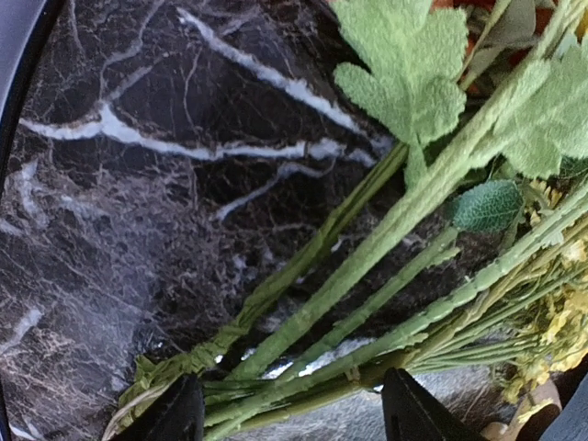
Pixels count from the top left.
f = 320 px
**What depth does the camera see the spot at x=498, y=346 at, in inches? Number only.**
5.4

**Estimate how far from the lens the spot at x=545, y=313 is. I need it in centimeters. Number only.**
13.5

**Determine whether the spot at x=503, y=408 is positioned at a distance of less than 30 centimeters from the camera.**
yep

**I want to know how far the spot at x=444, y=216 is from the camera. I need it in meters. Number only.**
0.119

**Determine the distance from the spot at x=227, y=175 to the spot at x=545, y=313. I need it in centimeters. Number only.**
18.7

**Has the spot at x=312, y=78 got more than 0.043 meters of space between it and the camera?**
yep

